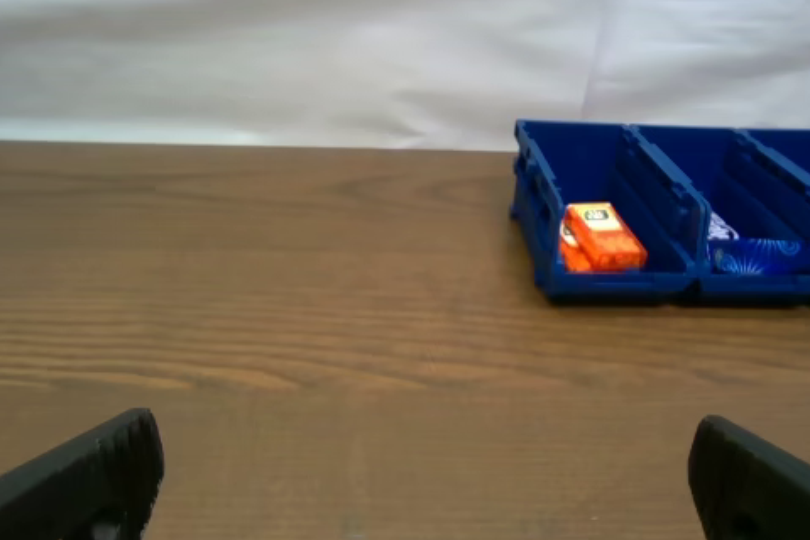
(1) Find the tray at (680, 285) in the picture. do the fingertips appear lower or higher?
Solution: lower
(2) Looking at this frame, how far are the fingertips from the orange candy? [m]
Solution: 0.319
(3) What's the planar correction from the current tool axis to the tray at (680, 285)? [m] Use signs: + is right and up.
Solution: (0.163, -0.115)
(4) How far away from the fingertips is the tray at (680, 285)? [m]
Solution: 0.327
